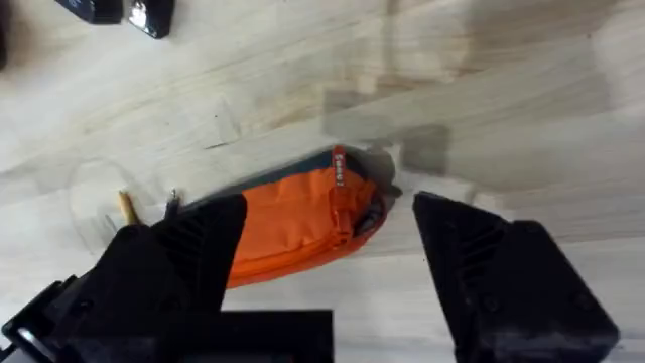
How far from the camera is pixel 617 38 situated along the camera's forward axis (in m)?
0.209

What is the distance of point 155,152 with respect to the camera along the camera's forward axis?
15.15 inches

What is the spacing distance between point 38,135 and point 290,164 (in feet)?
1.134

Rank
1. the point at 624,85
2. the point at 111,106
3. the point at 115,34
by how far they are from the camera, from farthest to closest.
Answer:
the point at 111,106
the point at 115,34
the point at 624,85

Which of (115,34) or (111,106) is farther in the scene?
(111,106)

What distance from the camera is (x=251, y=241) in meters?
0.269

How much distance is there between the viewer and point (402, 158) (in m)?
0.286

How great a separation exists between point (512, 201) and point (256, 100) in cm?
21.7

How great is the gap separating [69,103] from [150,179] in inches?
4.87

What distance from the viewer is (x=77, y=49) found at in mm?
369

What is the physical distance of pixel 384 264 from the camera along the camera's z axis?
33.3 centimetres

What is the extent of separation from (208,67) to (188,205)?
0.154 metres

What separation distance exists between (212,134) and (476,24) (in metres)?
0.239

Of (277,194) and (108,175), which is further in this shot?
(108,175)

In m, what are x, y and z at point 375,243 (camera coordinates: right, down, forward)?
(0.043, 0.060, 0.327)

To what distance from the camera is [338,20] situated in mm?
262

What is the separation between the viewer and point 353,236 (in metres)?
0.249

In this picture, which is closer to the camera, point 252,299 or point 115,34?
point 115,34

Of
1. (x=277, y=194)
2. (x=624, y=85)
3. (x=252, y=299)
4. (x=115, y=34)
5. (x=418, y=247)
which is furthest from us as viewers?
(x=252, y=299)

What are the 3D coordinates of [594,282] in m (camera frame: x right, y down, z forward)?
(0.196, 0.078, 0.269)

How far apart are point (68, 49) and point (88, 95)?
0.153 feet

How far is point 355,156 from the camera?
300 mm

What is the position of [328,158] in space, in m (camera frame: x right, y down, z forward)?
(0.001, -0.015, 0.309)
